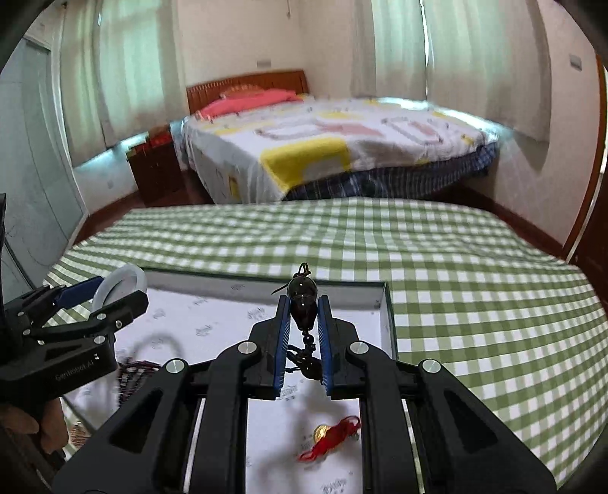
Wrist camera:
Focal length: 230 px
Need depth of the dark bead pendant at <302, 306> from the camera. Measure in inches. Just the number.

4.6

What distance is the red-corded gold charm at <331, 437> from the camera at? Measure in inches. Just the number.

4.8

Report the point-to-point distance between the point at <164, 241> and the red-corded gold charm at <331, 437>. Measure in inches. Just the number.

15.1

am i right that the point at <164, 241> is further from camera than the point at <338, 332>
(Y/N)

Y

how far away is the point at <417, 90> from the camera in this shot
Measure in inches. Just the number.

49.1

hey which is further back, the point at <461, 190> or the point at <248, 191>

point at <461, 190>

